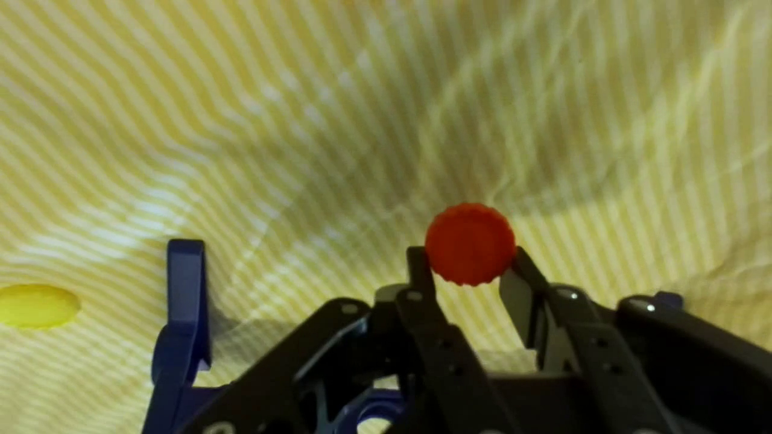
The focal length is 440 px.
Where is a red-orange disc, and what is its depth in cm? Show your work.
Position in the image: (470, 237)
Edges: (428, 257), (512, 231)
Size in the image = √((512 − 428)² + (257 − 231)²) = 88 px
Real size ≈ 3.0 cm
Distance = focal length × real size ÷ size in the image = 440 × 3.0 ÷ 88 = 15.0 cm
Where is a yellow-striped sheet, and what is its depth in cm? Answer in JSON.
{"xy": [269, 127], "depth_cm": 16.1}
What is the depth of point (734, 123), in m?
0.163
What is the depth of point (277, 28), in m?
0.139
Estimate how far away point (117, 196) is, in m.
0.170
